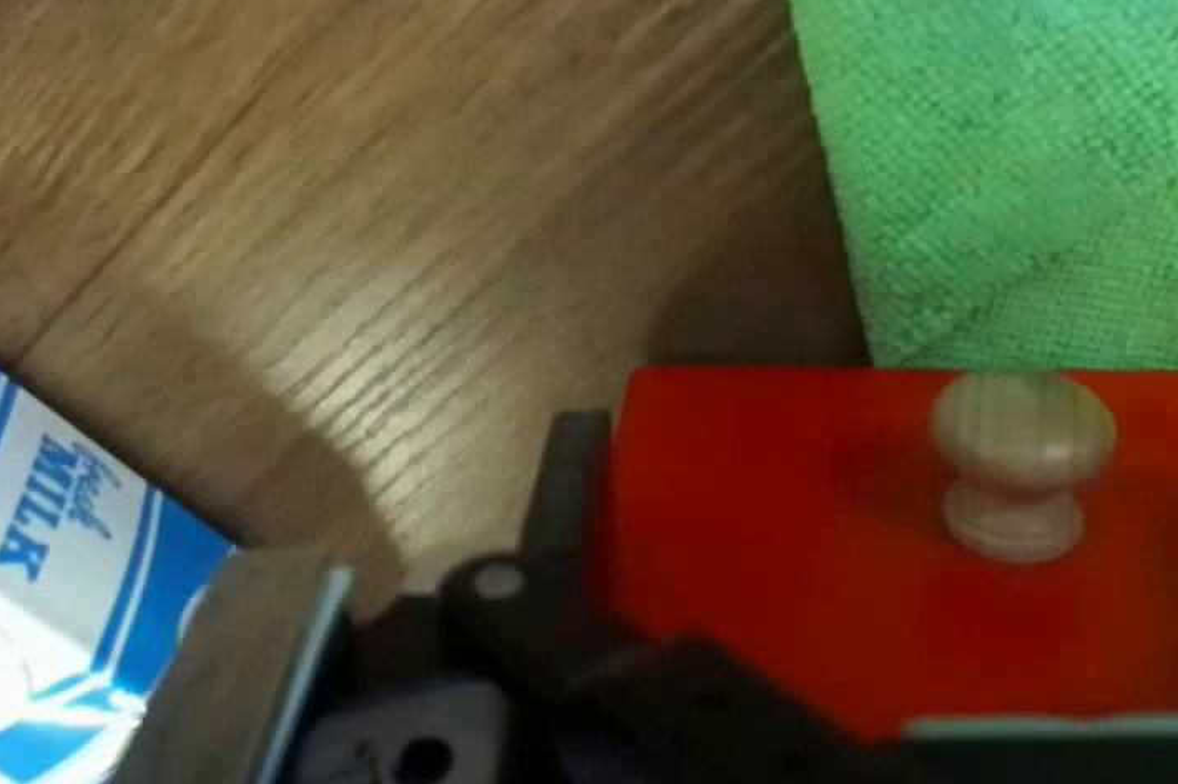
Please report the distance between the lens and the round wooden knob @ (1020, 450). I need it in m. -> 0.159m.
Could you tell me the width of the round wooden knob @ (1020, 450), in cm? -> 2.0cm.
